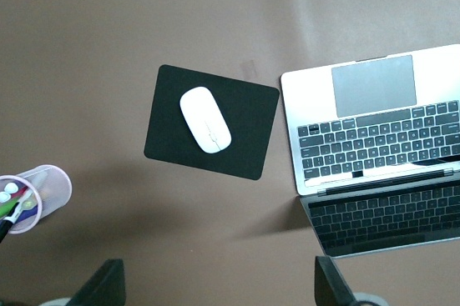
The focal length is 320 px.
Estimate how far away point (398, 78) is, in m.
0.529
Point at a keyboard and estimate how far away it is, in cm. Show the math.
Position in the image: (423, 132)
Opposite edges: (300, 151), (459, 129)
Size in pixels = √((459 - 300)² + (151 - 129)²) = 161 px
Physical size ≈ 27.0 cm
Distance from the camera = focal length × physical size / size in pixels = 320 × 27.0 / 161 = 53.7 cm
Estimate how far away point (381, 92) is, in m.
0.533
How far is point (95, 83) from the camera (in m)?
0.544
